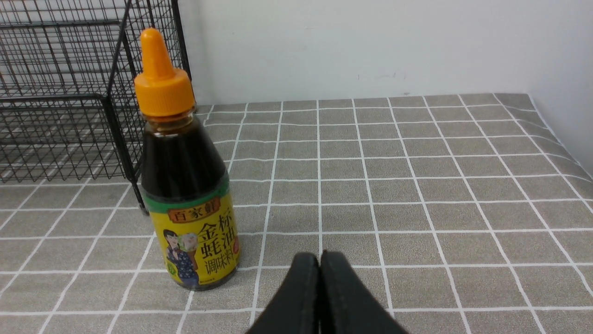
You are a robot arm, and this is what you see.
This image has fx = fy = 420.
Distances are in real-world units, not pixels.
Operator: How far off is the point at 570,128 from the point at 288,46?
Robot: distance from the point at 288,46 to the point at 570,128 is roughly 43.1cm
Operator: How far off is the point at 367,164 from the point at 293,112?
Robot: distance from the point at 293,112 to the point at 367,164 is roughly 15.6cm
Operator: How far off is the point at 441,195 from the point at 4,163?
Robot: distance from the point at 4,163 to the point at 441,195 is roughly 48.5cm
